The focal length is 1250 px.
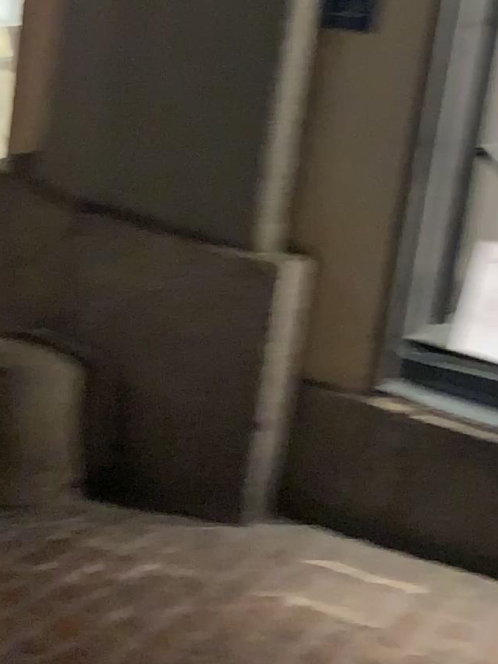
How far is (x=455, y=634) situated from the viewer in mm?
2828

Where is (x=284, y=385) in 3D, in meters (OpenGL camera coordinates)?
(0.09, -0.14, -3.32)

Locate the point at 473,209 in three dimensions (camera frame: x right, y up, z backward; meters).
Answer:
(0.79, 0.43, -4.40)

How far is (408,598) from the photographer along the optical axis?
118 inches

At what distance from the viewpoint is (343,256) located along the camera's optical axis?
324cm

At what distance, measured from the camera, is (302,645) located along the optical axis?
2.74 metres

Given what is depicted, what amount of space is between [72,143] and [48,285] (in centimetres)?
42

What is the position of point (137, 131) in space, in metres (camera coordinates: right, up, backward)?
(-0.29, 0.52, -3.25)

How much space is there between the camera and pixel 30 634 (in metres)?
2.68

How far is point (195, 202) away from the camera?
3.29m

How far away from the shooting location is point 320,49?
3.12 meters

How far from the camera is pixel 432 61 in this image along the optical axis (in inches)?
122

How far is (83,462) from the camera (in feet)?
11.2
